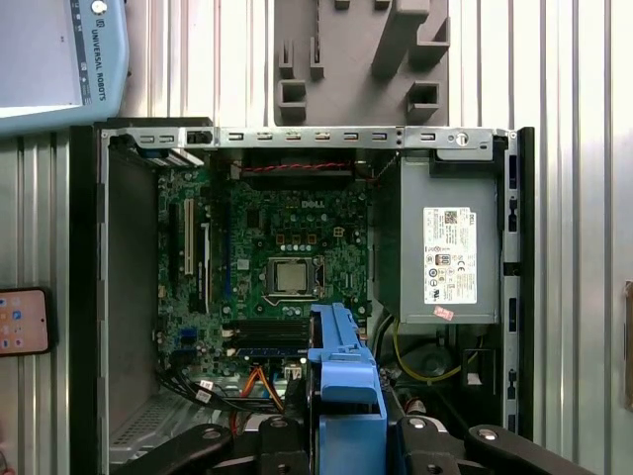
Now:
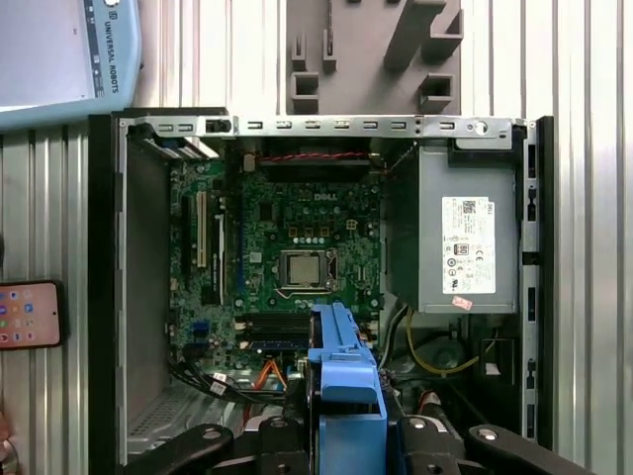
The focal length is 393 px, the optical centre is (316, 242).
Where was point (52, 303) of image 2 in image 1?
[41, 310]
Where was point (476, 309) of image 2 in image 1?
[457, 319]
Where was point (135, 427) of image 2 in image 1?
[120, 436]
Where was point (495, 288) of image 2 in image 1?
[476, 298]
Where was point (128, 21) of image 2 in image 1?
[115, 28]
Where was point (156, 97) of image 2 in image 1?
[144, 104]
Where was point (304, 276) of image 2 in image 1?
[291, 283]
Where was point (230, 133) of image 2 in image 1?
[212, 144]
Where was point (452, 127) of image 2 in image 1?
[433, 138]
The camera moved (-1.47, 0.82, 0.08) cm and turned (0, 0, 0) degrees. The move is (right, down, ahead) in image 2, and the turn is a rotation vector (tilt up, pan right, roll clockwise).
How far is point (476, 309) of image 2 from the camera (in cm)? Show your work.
Same point in image 1: (457, 319)
Lens distortion: small
With the camera's turn undone = (457, 319) rotated by (0, 0, 0) degrees = (457, 319)
Parallax in x = 457 - 476 = -19 px
Pixels from centre = 457 - 316 = 141 px
Depth = (focal length · move right - pixels from centre · move ahead) / parallax = (393 · (-1.47) - 141 · 0.08) / (-19) = (-577.71 - 11.28) / (-19) = -588.99 / (-19) = 31.0 cm
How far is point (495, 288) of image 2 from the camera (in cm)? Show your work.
Same point in image 1: (476, 298)
Lens distortion: small
With the camera's turn undone = (476, 298) rotated by (0, 0, 0) degrees = (476, 298)
Parallax in x = 476 - 495 = -19 px
Pixels from centre = 476 - 316 = 160 px
Depth = (focal length · move right - pixels from centre · move ahead) / parallax = (393 · (-1.47) - 160 · 0.08) / (-19) = (-577.71 - 12.8) / (-19) = -590.51 / (-19) = 31.1 cm
